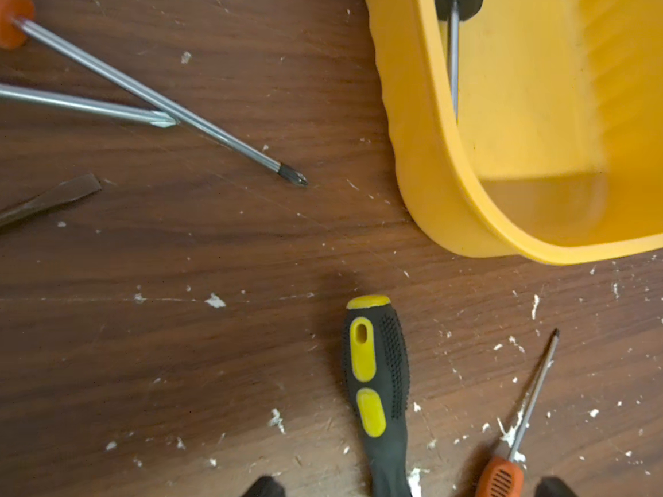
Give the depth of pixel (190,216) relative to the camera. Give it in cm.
Roughly 16.1 cm
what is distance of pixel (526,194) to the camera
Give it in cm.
Roughly 20.1 cm
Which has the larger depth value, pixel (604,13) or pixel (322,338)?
Pixel (604,13)
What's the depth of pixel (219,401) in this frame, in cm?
Roughly 15.5 cm
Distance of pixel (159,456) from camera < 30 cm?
Yes
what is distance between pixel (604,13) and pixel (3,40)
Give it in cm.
Roughly 27.7 cm
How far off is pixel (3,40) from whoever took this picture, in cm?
Roughly 14.6 cm
